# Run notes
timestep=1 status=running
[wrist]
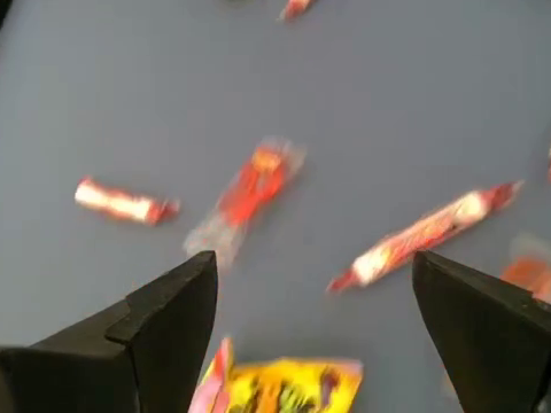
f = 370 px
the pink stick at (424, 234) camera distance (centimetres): 16.5
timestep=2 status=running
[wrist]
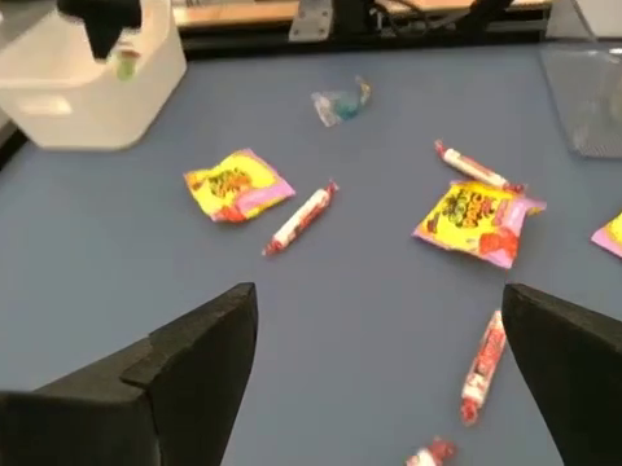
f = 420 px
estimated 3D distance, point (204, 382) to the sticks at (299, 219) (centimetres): 26.5
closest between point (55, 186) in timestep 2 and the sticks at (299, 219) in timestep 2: sticks at (299, 219) in timestep 2
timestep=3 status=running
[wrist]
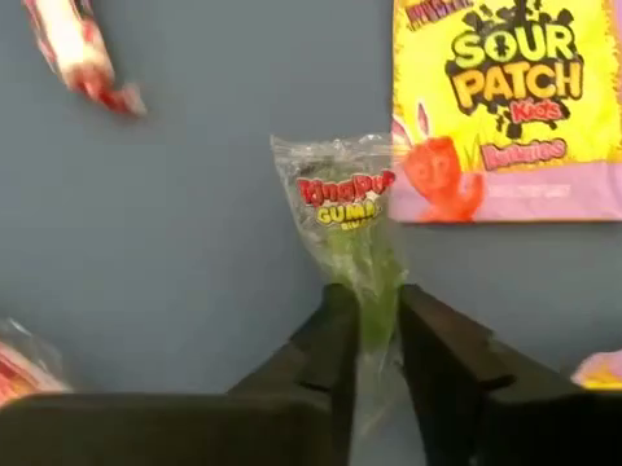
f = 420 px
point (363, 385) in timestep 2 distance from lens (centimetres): 25.3
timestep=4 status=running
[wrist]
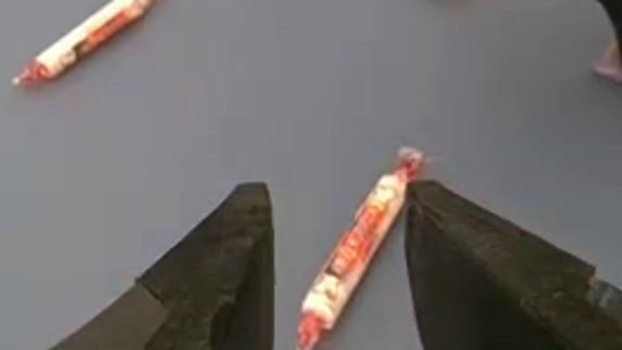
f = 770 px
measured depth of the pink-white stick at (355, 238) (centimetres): 28.5
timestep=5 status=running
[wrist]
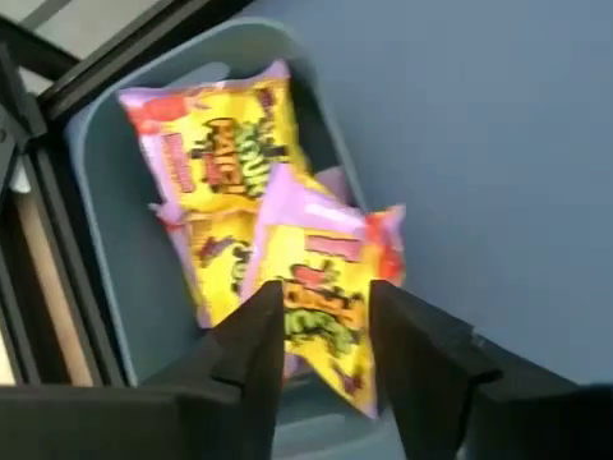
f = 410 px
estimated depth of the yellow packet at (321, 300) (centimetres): 14.2
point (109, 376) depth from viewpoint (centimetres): 20.7
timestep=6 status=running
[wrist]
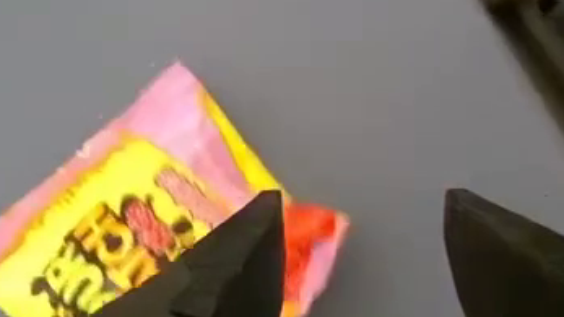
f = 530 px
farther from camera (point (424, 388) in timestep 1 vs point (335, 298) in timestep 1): point (335, 298) in timestep 1
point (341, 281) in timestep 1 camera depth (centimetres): 17.6
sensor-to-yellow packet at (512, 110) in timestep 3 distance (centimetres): 11.5
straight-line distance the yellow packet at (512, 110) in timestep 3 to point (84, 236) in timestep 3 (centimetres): 11.8
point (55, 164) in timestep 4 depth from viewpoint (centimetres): 32.7
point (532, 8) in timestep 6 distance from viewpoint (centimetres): 15.4
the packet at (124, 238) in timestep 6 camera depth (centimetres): 12.9
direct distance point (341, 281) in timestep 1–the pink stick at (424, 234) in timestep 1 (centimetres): 4.4
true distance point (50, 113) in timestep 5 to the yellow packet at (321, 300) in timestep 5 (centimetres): 19.7
